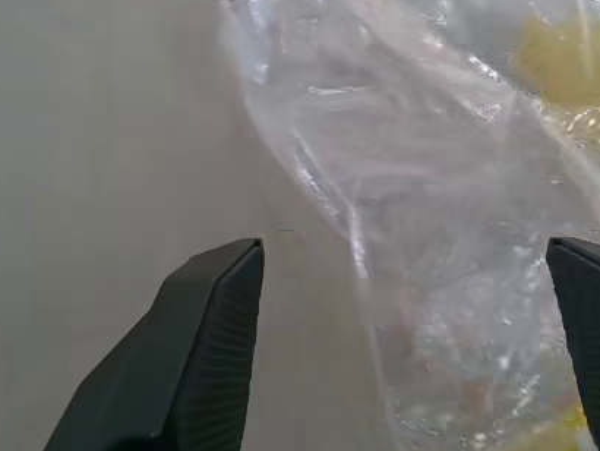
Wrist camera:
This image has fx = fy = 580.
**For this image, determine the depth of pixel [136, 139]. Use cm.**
The photo places pixel [136, 139] at a depth of 13.6 cm.

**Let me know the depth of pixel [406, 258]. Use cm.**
The distance between the camera and pixel [406, 258] comes out to 14.2 cm.

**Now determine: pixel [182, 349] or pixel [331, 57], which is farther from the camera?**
Of pixel [182, 349] and pixel [331, 57], the one farther from the camera is pixel [331, 57].

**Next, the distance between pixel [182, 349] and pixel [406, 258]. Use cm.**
Pixel [182, 349] and pixel [406, 258] are 8.4 cm apart.

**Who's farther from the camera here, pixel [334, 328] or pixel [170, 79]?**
Of pixel [334, 328] and pixel [170, 79], the more remote from the camera is pixel [170, 79].

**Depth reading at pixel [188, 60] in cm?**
The photo places pixel [188, 60] at a depth of 15.3 cm.

